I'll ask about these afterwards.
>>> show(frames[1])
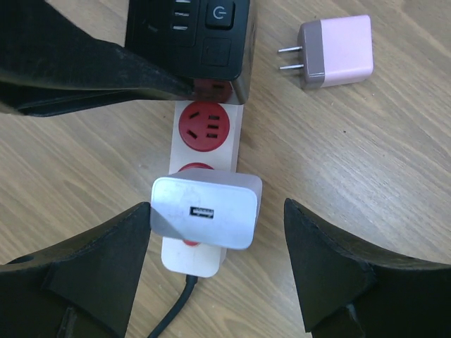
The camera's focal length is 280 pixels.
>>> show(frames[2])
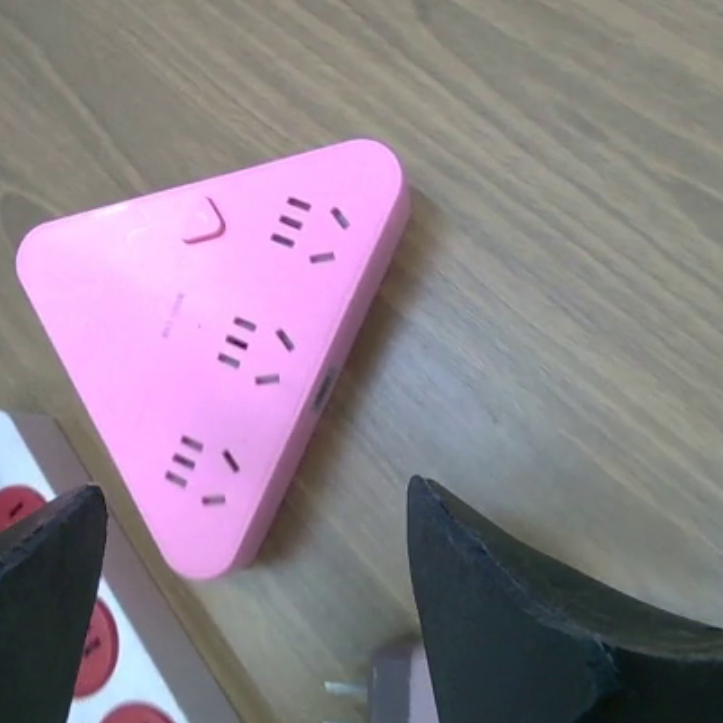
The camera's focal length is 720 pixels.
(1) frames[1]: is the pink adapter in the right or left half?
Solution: right
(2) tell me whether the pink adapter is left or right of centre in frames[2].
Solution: left
